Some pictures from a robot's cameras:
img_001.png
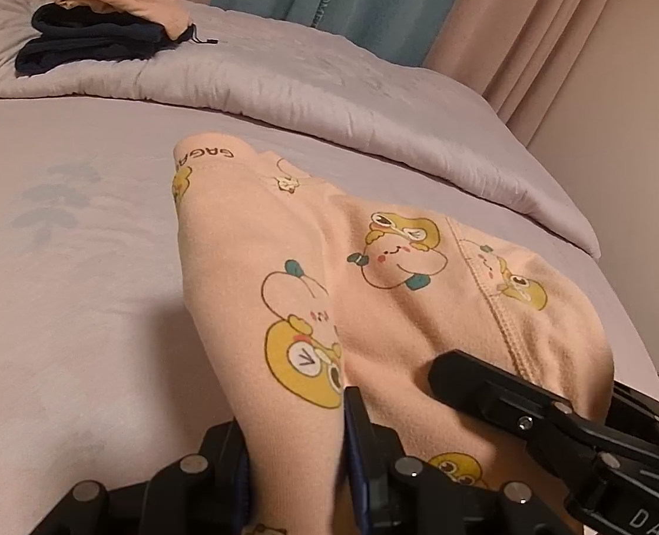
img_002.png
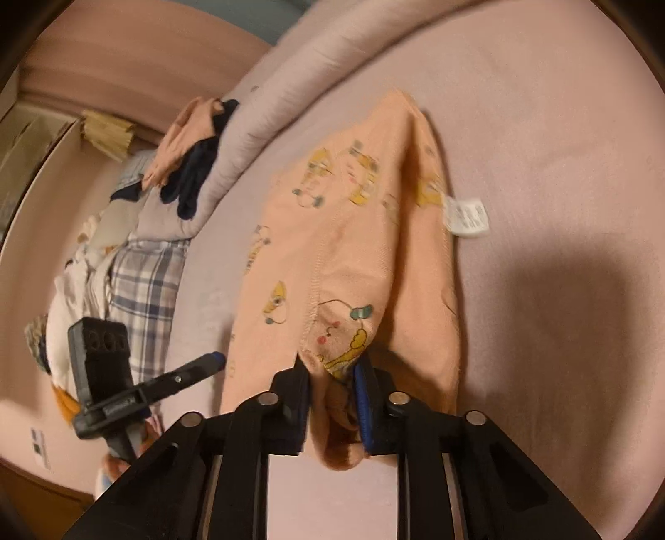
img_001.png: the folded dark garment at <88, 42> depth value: 15.3 inches
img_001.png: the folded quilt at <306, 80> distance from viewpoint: 22.8 inches
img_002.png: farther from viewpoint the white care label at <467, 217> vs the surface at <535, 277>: The white care label at <467, 217>
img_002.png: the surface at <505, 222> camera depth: 3.5 inches
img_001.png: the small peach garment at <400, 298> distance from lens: 5.3 inches
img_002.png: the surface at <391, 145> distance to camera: 4.7 inches
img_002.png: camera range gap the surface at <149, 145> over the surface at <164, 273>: 12.6 inches
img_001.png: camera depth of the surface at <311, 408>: 3.3 inches
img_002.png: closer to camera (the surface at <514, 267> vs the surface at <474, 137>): The surface at <514, 267>
